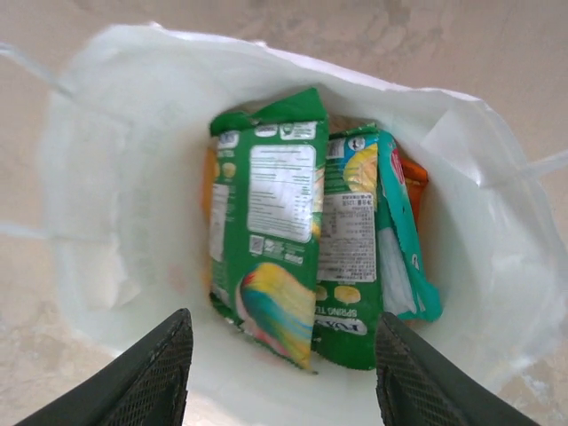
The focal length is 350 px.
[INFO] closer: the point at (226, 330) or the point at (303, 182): the point at (303, 182)
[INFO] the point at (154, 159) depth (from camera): 25 cm
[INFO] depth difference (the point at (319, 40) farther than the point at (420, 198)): 16 cm
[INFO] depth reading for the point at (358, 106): 21 cm
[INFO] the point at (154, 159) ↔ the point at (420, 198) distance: 20 cm
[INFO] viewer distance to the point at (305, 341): 21 cm
